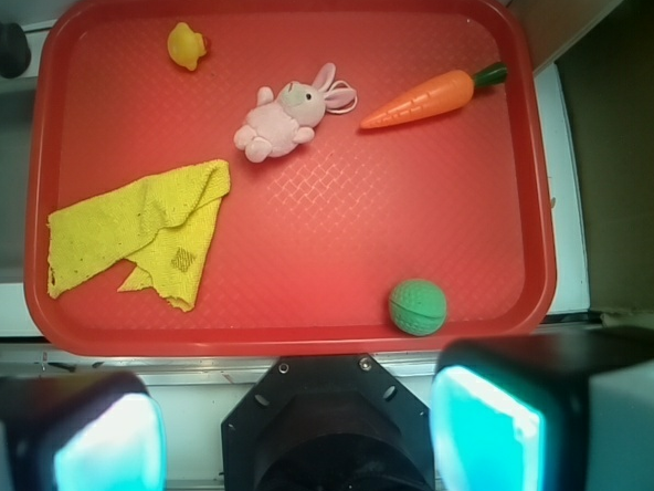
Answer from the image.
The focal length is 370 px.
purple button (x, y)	Not in frame.
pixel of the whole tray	x=295, y=338
